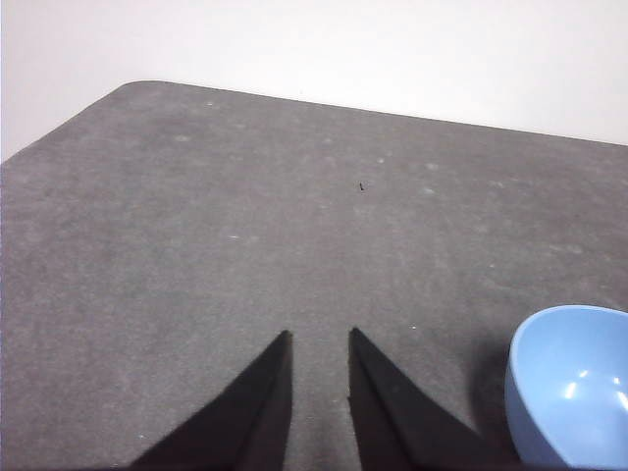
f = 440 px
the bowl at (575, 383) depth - 263 mm.
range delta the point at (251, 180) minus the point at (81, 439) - 244 mm.
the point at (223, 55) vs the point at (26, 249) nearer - The point at (26, 249).
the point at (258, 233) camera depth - 374 mm.
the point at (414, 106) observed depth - 701 mm.
